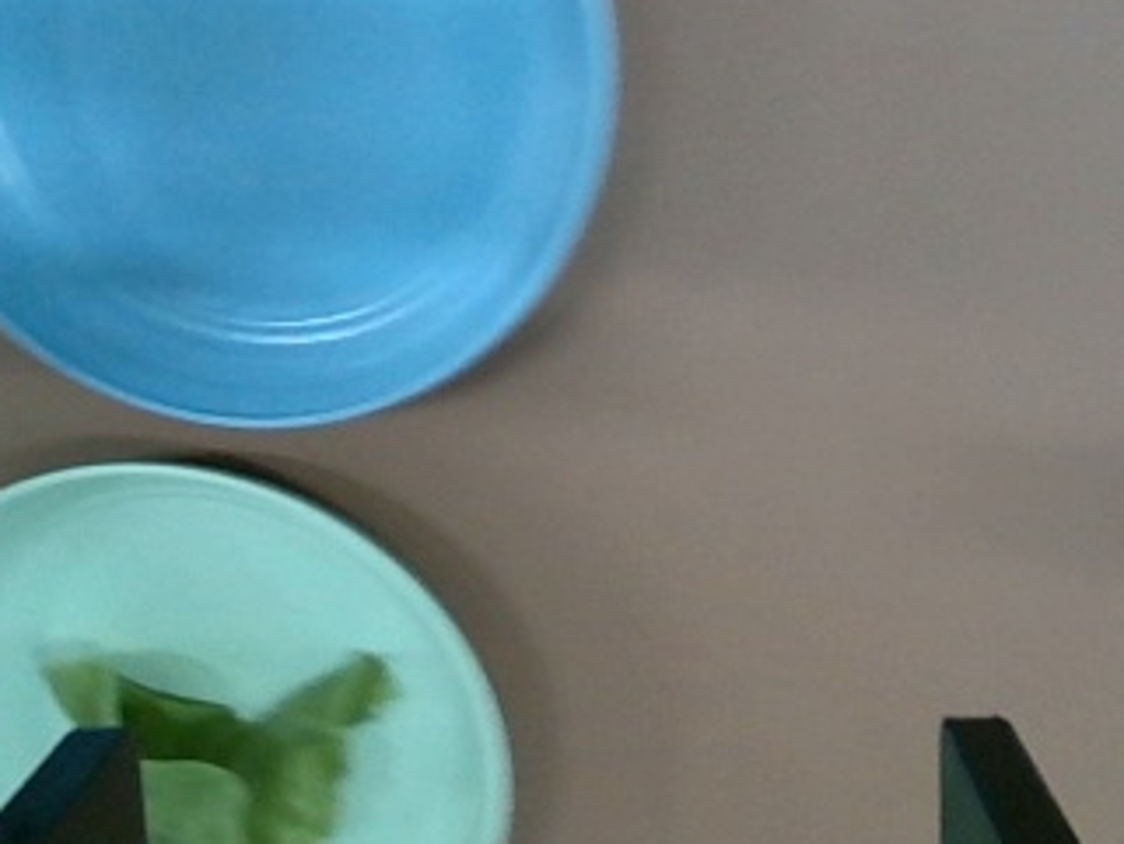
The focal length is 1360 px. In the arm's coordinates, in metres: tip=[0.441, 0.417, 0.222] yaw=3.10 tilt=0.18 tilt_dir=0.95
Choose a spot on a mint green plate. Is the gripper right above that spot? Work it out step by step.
Mint green plate: pixel (225, 590)
Where the gripper would land: (665, 253)
Error right in the image ≈ -0.133 m
Error up in the image ≈ -0.103 m
Image right, in the arm's axes = (cos(yaw), sin(yaw)) = (cos(3.10), sin(3.10)) = (-0.999, 0.042)
Image up, in the arm's axes = (-sin(yaw), cos(yaw)) = (-0.042, -0.999)
Move = error right * image right + error up * image up = -0.133 * (-0.999, 0.042) + (-0.103) * (-0.042, -0.999) = (0.137, 0.097) m
Target = tip + move = (0.441, 0.417) + (0.137, 0.097) = (0.578, 0.514) m
Length of the move = sqrt(0.137^2 + 0.097^2) = 0.168 m
Lined up (within 0.02 m)? 0.168 >= 0.02, so no
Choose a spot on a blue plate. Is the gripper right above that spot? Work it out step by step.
Blue plate: pixel (243, 92)
Where the gripper would land: (665, 253)
Error right in the image ≈ -0.113 m
Error up in the image ≈ 0.047 m
Image right, in the arm's axes = (cos(yaw), sin(yaw)) = (cos(3.10), sin(3.10)) = (-0.999, 0.042)
Image up, in the arm's axes = (-sin(yaw), cos(yaw)) = (-0.042, -0.999)
Move = error right * image right + error up * image up = -0.113 * (-0.999, 0.042) + 0.047 * (-0.042, -0.999) = (0.111, -0.052) m
Target = tip + move = (0.441, 0.417) + (0.111, -0.052) = (0.552, 0.365) m
Length of the move = sqrt(0.111^2 + (-0.052)^2) = 0.123 m
Lined up (within 0.02 m)? 0.123 >= 0.02, so no
